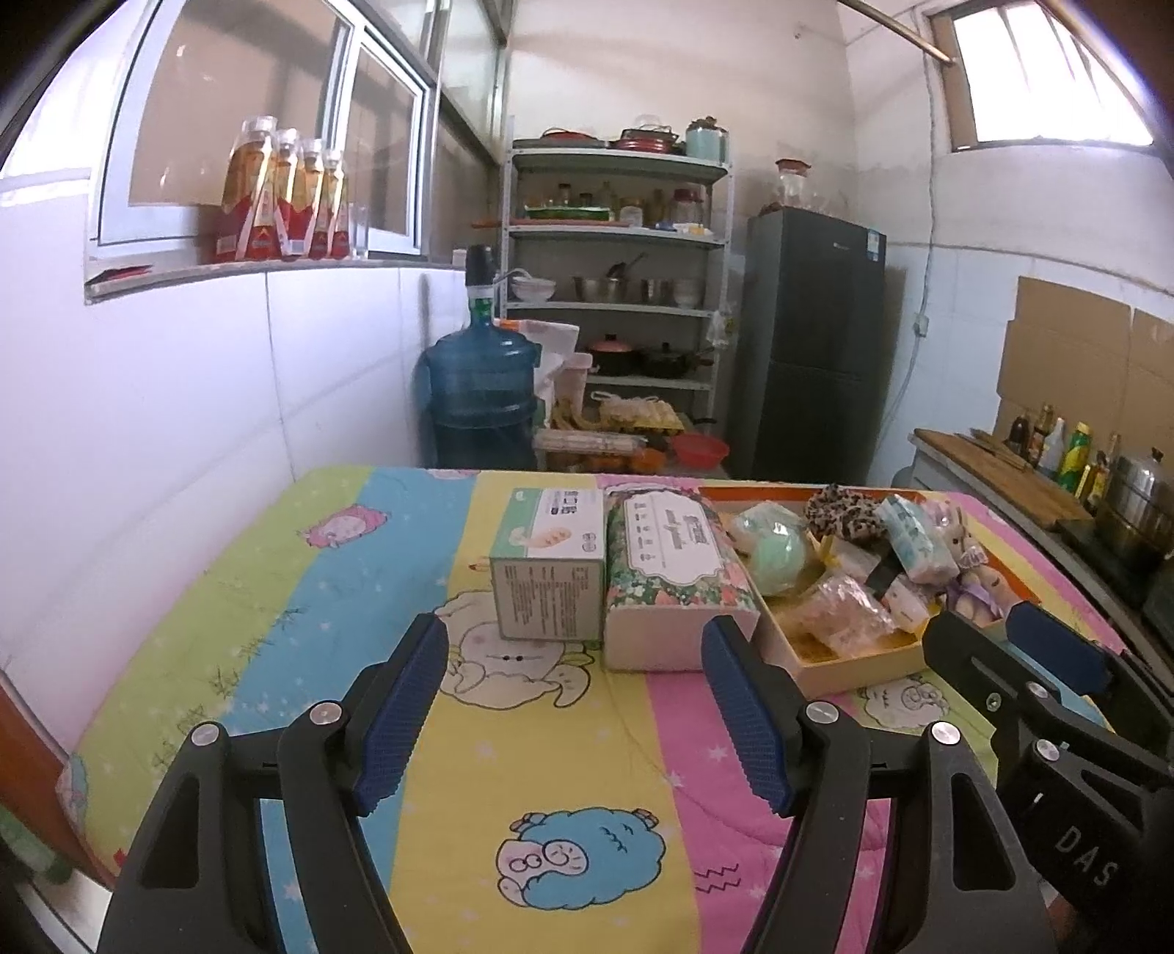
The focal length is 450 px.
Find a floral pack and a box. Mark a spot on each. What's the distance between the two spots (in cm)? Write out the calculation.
Floral pack: at (672, 573), depth ~ 25.1 cm
Box: at (551, 566), depth ~ 25.2 cm
Gap in the image plane ~ 6.8 cm
Depth gap = 25.2 - 25.1 = 0.1 cm
Distance = sqrt(gap in the image plane**2 + depth gap**2) = sqrt(6.8**2 + 0.1**2) = 6.8 cm
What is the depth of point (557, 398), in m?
1.487
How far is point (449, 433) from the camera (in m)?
1.053
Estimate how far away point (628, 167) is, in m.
1.722
